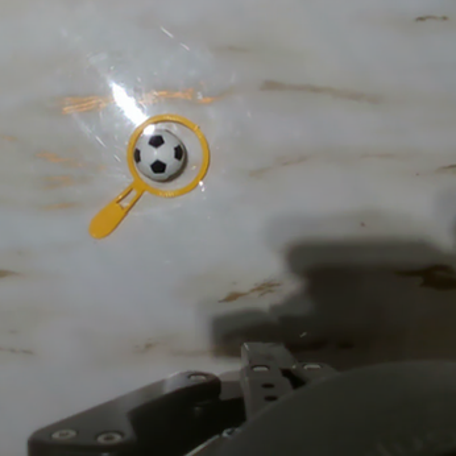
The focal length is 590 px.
Measured across, the small black-and-white ball comes to 3.6 centimetres.
